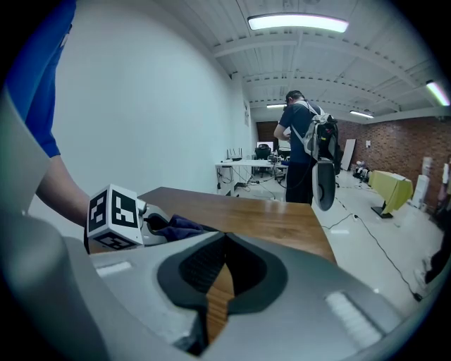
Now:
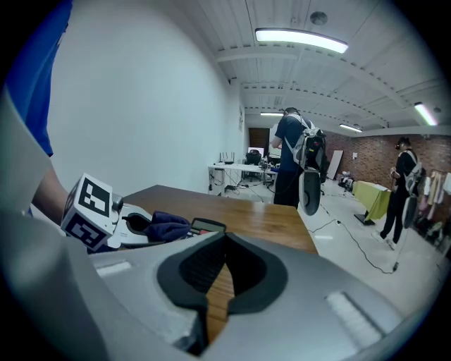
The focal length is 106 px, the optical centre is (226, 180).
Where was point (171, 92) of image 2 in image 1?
[174, 91]
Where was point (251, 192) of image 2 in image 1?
[263, 189]
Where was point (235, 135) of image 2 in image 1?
[242, 130]
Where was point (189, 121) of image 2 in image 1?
[194, 119]
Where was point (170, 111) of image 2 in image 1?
[174, 110]
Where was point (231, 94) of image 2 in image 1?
[233, 89]
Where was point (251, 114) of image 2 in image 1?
[257, 108]
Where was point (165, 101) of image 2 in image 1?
[168, 101]
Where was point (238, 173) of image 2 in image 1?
[247, 169]
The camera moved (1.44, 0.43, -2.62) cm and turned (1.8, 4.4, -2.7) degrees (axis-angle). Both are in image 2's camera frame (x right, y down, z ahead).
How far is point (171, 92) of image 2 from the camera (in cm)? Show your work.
Match in image 1: (174, 91)
Lens distortion: too large to triangulate
Depth ≈ 86.3 cm
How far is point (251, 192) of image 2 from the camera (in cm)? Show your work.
Match in image 1: (263, 189)
Lens distortion: small
With the camera's turn undone = (263, 189) rotated by (-1.8, -4.4, 2.7) degrees = (254, 194)
Shift in x = 254 - 251 = 3 px, too small to triangulate
Depth ≈ 242.8 cm
